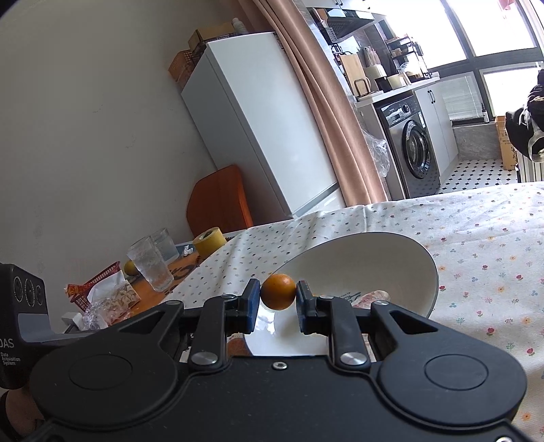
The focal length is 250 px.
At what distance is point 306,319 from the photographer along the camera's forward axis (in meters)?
0.09

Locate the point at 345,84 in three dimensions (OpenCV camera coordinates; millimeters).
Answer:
(358, -749, 1180)

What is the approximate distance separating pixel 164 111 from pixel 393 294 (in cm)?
145.1

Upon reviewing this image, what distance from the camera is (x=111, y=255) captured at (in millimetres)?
1116

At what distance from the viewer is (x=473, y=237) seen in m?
0.24

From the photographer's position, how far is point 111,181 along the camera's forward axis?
1107 millimetres

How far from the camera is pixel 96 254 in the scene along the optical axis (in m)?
1.07

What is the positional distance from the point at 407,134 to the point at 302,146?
900 mm

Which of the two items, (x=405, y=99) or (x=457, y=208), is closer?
(x=457, y=208)

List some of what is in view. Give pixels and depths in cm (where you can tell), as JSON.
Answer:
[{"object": "drinking glass", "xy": [150, 269]}, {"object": "orange", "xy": [278, 291], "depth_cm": 12.9}]

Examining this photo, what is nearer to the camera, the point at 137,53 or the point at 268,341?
the point at 268,341

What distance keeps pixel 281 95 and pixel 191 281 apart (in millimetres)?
896

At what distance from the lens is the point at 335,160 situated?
3.816ft

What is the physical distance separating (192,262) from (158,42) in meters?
1.45

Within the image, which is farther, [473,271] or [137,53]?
[137,53]

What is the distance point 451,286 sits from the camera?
20.7 centimetres

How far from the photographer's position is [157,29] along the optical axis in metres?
1.13

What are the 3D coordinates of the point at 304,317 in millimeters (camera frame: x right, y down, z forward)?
(10, 36, 94)
